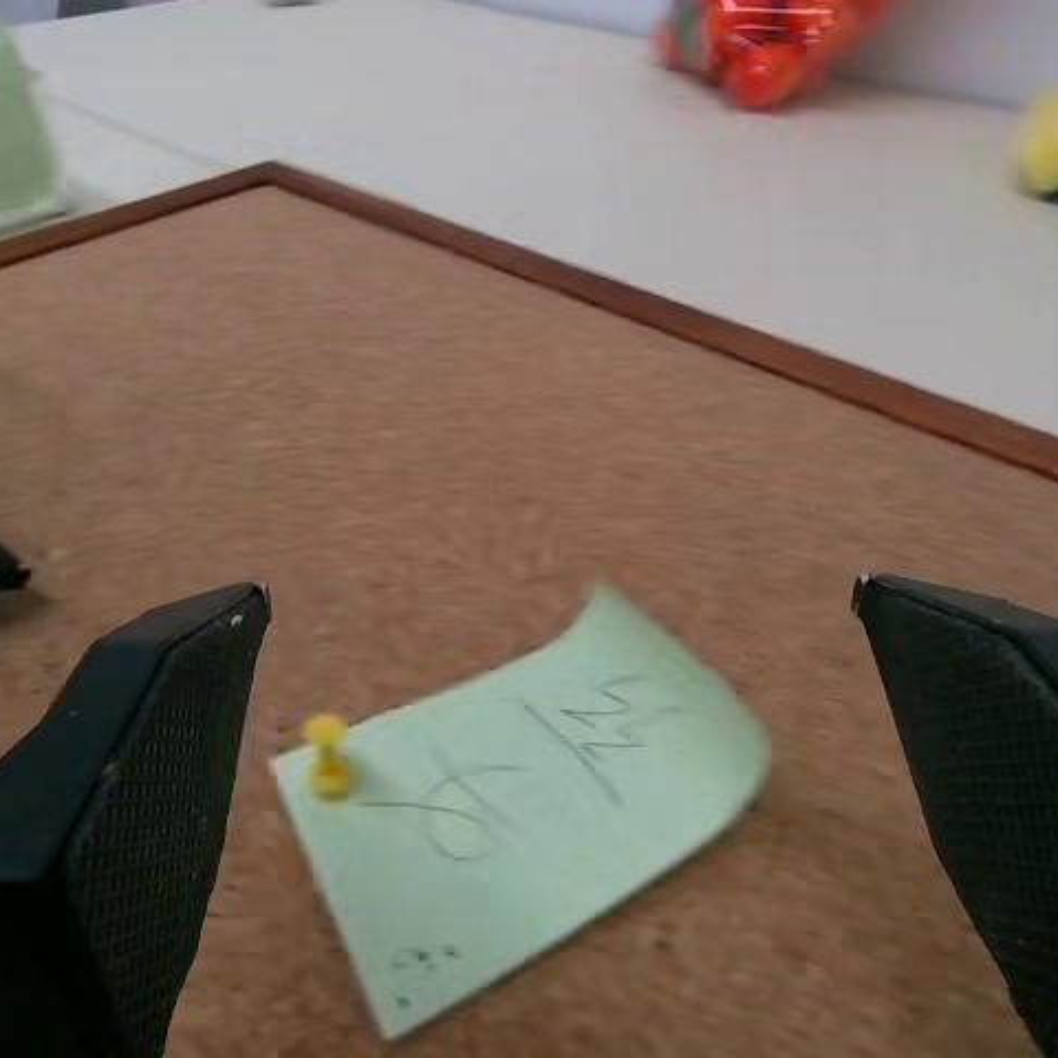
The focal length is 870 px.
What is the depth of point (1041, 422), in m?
0.25
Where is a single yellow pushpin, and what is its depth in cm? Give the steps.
Position in the image: (325, 757)
Edges: (323, 712), (329, 798)
Size in pixels = sqrt((329 - 323)^2 + (798 - 712)^2) = 86 px
Real size ≈ 1.4 cm
Depth = focal length * real size / size in pixels = 870 * 1.4 / 86 = 14.2 cm
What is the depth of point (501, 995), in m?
0.12
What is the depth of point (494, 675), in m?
0.16
